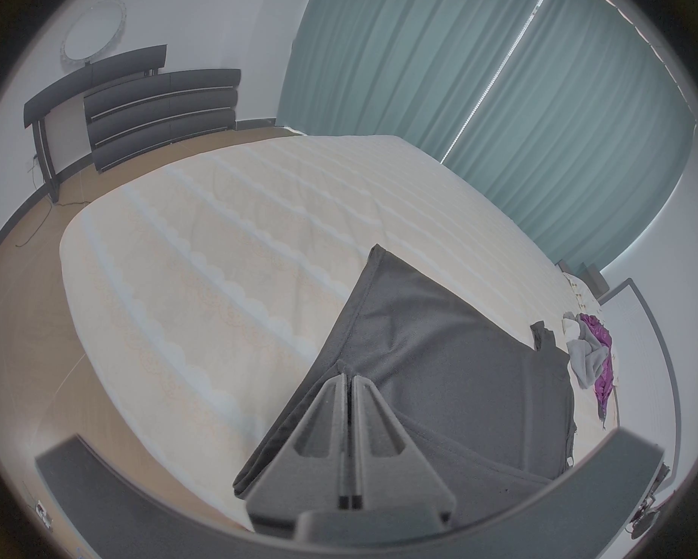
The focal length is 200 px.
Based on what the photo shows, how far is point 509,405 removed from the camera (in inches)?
7.75

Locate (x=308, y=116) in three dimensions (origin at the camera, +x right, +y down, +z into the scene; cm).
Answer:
(-40.9, -163.1, 159.4)

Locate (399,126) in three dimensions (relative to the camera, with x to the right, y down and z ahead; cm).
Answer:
(39.9, -122.0, 128.6)

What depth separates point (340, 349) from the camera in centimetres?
17.4

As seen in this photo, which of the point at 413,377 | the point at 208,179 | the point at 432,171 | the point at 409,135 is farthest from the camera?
the point at 409,135

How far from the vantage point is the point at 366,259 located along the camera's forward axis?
0.859 feet

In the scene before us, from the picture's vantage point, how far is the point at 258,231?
0.738 ft

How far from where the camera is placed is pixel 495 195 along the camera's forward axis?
1.21 meters

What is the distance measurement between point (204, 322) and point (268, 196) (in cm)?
20.9

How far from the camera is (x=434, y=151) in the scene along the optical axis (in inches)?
50.00

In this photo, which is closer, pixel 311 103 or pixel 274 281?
pixel 274 281

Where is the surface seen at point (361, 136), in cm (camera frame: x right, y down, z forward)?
(5.1, -60.8, 72.1)

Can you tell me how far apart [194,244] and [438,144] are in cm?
166.7

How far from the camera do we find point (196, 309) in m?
0.15

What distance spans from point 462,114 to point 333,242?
5.200 ft

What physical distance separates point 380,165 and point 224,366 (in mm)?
606

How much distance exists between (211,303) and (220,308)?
1.1cm

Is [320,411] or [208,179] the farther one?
[208,179]

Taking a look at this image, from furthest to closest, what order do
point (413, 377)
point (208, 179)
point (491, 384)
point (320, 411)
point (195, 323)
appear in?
point (208, 179), point (491, 384), point (413, 377), point (195, 323), point (320, 411)

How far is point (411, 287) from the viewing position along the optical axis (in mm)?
251

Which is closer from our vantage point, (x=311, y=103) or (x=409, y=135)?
(x=409, y=135)

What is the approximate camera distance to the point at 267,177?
301 millimetres

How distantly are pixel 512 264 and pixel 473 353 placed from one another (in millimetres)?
463
